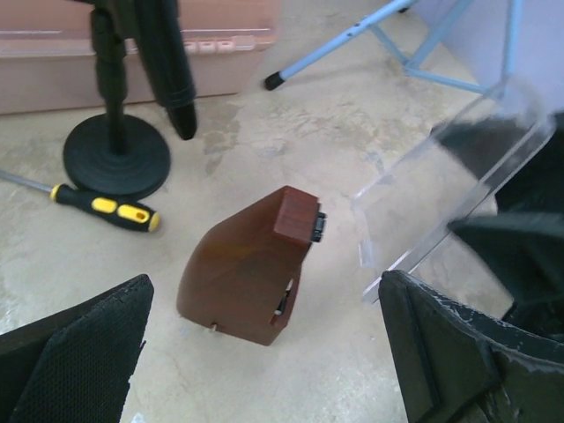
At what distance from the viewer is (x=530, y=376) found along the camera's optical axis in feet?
0.195

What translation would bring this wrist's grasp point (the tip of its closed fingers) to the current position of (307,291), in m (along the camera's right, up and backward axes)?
(0.033, -0.064, -0.282)

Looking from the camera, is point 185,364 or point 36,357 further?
point 185,364

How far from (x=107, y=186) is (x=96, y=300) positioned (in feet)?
1.026

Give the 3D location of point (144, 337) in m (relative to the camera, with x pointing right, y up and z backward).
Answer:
(-0.129, -0.119, -0.359)

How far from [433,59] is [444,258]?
41.1cm

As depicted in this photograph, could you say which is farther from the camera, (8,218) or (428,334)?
(8,218)

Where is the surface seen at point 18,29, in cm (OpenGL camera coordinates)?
(-21.7, 15.0, -31.7)

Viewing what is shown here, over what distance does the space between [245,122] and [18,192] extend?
0.871ft

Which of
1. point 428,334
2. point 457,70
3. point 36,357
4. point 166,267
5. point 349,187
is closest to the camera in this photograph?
point 36,357

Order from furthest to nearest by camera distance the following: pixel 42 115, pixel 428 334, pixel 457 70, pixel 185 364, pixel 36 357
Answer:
pixel 457 70 → pixel 42 115 → pixel 185 364 → pixel 428 334 → pixel 36 357

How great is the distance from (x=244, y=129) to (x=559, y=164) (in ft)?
1.179

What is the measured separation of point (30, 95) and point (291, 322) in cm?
35.4

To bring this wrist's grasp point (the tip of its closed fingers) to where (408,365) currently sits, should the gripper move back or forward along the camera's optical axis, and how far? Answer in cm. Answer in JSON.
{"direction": "back", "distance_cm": 3.3}

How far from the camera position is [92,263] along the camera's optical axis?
1.218ft

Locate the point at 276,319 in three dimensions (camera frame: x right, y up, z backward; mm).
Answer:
(-5, -95, -334)

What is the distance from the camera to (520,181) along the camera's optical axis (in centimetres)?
23.8

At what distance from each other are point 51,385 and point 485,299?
21.33 inches

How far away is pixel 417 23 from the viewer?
0.744 m

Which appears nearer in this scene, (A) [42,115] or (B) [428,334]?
(B) [428,334]

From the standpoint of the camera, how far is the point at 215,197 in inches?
17.46

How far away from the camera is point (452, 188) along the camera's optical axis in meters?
0.194

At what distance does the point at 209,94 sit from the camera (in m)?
0.493

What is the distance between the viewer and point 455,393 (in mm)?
85

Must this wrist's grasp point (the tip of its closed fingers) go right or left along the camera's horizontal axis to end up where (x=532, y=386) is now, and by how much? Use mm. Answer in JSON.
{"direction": "right", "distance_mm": 45}

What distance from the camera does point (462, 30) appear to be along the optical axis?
72.4 cm

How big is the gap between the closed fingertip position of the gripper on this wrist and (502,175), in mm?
115
